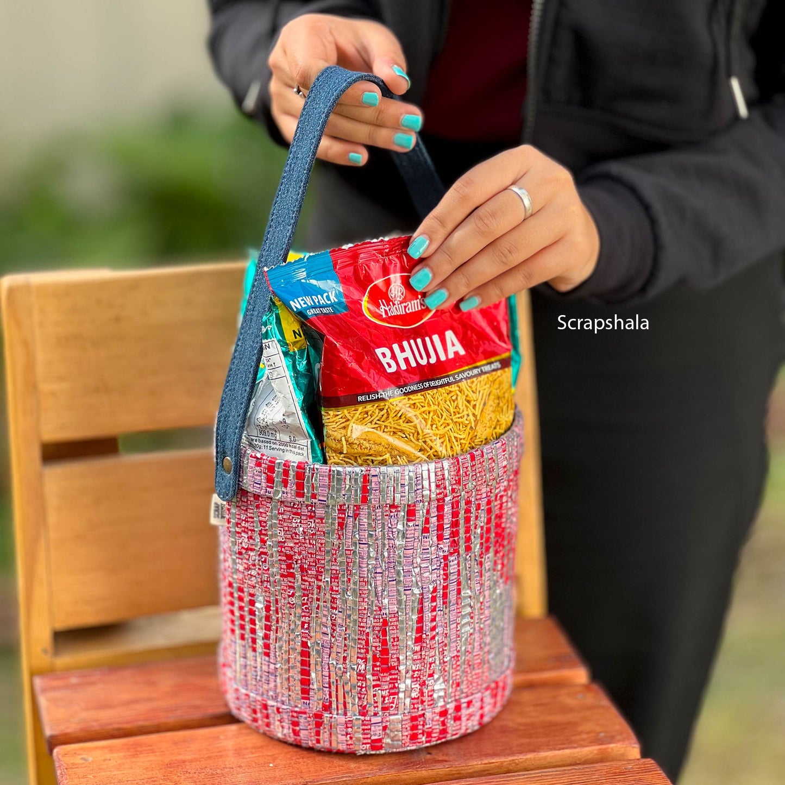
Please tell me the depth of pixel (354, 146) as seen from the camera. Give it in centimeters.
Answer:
98.7 cm
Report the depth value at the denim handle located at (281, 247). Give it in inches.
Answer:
35.2 in
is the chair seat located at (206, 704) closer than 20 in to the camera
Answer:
Nope
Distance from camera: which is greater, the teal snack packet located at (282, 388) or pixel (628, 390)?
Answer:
Pixel (628, 390)
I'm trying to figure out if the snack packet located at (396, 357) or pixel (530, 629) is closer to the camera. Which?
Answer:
The snack packet located at (396, 357)
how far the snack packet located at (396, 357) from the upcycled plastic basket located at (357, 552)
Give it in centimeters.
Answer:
12.3 cm
